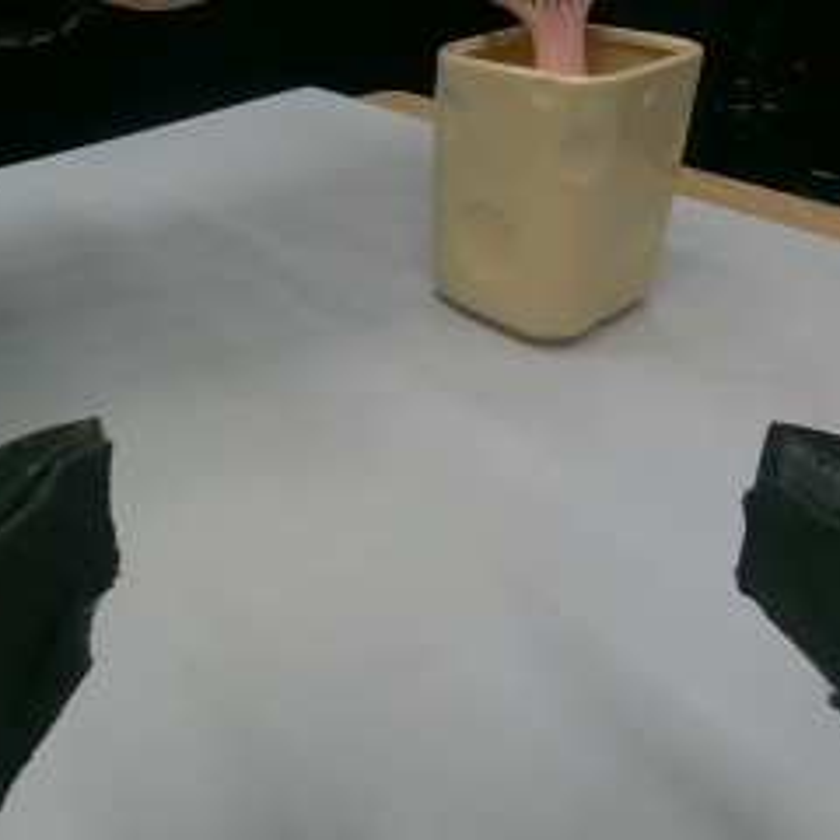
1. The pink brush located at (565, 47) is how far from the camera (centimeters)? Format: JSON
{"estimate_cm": 29.5}
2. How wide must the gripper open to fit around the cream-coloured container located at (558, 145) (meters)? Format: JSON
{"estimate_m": 0.096}
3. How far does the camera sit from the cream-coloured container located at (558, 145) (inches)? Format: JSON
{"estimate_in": 10.5}
